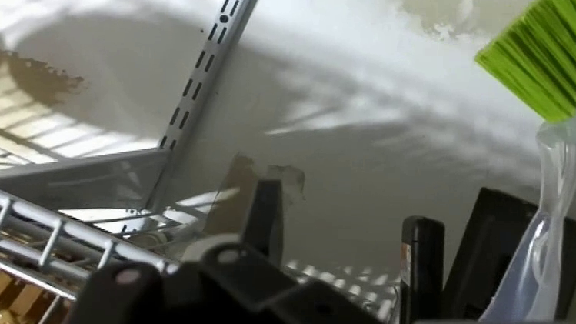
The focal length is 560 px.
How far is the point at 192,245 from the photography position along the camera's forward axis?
57.6 cm

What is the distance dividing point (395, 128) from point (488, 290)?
18.6 centimetres

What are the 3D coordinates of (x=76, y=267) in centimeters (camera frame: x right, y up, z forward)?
(-9.6, -4.8, 26.9)

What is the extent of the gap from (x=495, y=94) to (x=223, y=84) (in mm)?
289

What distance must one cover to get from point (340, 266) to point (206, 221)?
146 millimetres

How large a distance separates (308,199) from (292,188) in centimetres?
2.1

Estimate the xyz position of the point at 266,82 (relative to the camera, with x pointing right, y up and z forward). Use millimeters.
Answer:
(-23, 85, 604)

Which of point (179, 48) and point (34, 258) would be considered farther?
point (179, 48)

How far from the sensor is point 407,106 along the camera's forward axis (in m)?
0.588

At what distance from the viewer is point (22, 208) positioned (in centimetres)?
26.8

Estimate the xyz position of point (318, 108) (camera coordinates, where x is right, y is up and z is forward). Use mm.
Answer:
(33, 57, 597)

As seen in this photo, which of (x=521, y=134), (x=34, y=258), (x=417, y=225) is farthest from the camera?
(x=521, y=134)

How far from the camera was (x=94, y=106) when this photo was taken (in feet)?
2.011

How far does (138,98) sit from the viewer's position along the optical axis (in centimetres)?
60.9

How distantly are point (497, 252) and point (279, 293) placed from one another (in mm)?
505

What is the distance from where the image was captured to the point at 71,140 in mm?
611

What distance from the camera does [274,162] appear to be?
59.6cm

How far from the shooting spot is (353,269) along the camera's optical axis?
0.579m

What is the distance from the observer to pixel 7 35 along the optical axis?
2.063 ft

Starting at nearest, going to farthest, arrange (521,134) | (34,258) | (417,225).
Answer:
(34,258) → (417,225) → (521,134)

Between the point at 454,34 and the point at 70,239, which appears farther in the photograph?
the point at 454,34

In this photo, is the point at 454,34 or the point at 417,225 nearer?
the point at 417,225

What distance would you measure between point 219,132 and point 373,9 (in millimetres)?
213
